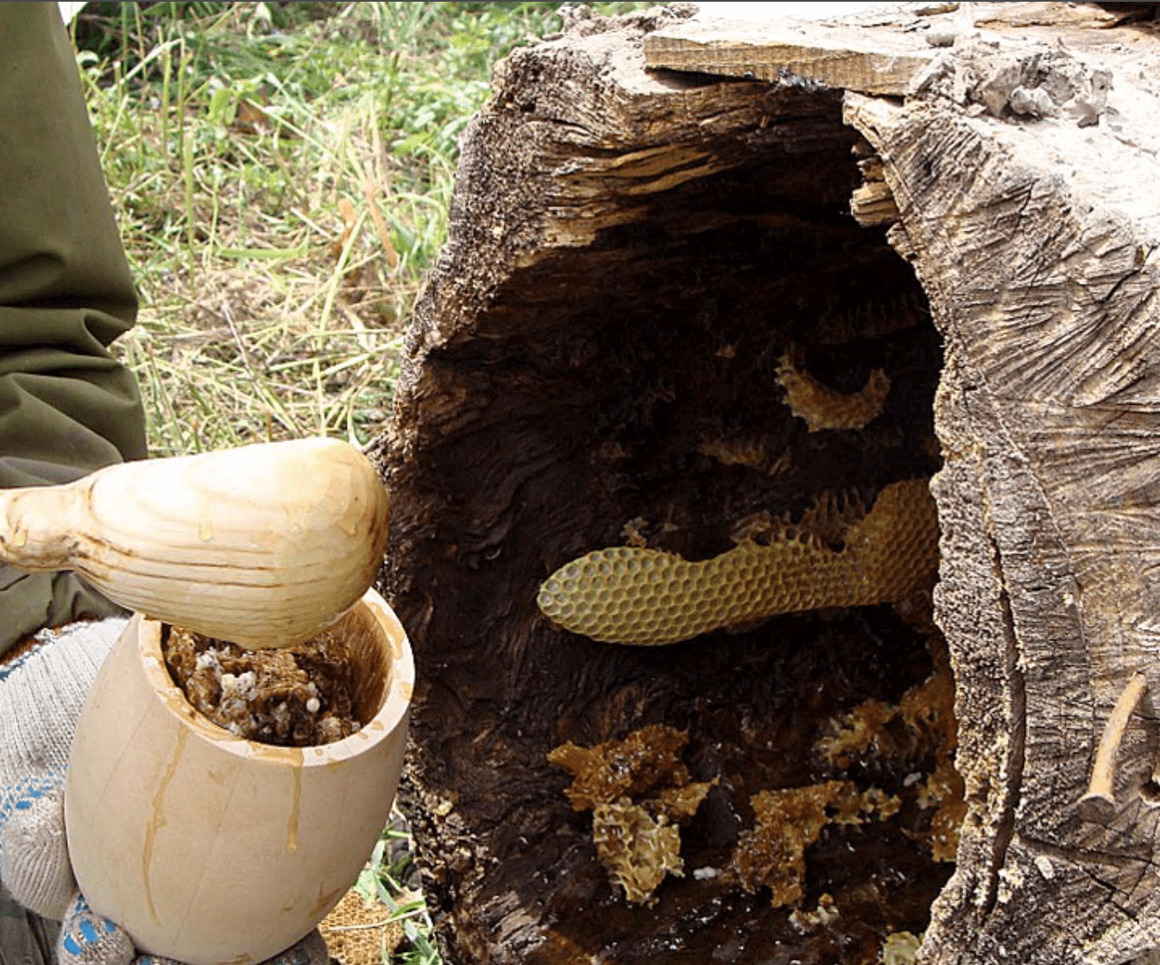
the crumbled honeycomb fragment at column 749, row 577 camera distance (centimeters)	99
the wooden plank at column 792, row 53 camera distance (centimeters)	72
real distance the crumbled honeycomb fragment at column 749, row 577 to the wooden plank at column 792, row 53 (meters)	0.32
